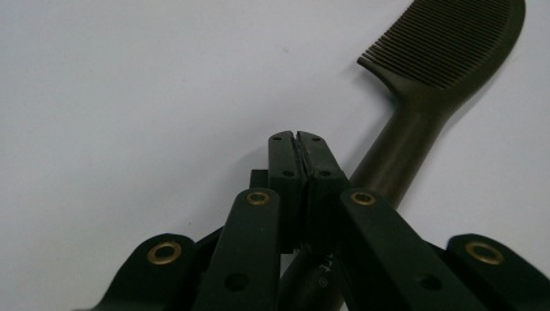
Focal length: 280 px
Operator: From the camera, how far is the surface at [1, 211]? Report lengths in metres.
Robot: Around 0.106 m
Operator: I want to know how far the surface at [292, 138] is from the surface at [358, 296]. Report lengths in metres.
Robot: Around 0.057 m
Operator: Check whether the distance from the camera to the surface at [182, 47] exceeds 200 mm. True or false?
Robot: False
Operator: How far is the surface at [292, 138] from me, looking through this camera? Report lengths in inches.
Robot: Around 4.1 in
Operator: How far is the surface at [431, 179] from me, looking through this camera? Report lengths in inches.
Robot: Around 4.4 in
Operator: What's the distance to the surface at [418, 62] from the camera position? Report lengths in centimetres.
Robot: Around 11.3 cm
